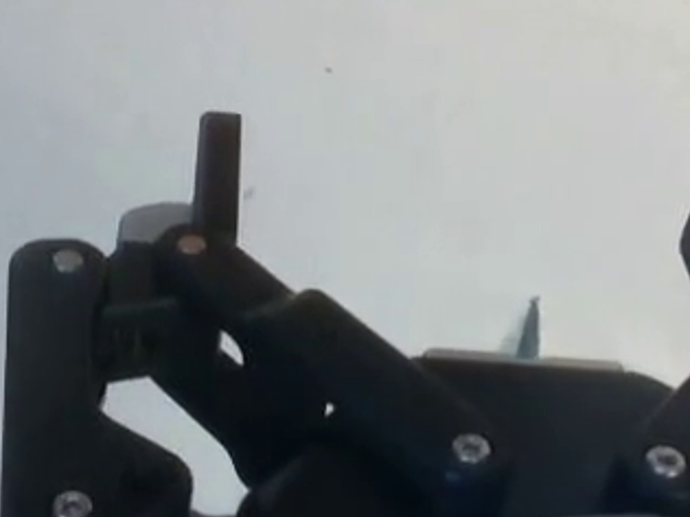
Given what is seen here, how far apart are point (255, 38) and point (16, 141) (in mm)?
121

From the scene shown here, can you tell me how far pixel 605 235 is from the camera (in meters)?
0.651

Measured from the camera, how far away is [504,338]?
2.269ft

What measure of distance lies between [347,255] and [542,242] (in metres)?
0.095

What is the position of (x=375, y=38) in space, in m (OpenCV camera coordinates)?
(0.013, -0.094, 0.577)

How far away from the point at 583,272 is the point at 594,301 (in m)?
0.021

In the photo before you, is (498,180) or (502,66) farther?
(498,180)

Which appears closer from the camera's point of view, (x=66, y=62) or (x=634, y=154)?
(x=66, y=62)

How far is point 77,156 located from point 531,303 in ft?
0.778

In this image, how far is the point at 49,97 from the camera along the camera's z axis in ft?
1.934

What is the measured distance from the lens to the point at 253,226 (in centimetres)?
63.8

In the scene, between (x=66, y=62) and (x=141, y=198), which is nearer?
(x=66, y=62)

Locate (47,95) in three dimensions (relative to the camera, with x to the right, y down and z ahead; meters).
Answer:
(-0.131, -0.071, 0.588)

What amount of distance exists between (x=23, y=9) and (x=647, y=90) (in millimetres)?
272

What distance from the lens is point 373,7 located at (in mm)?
568

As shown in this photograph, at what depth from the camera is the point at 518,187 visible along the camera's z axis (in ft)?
2.070

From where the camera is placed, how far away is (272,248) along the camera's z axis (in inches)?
25.49

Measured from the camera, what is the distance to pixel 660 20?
1.898 feet

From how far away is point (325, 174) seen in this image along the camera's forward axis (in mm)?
622

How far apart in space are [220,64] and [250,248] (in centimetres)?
10.3

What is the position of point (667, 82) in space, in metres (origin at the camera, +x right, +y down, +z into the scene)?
(0.141, -0.077, 0.598)
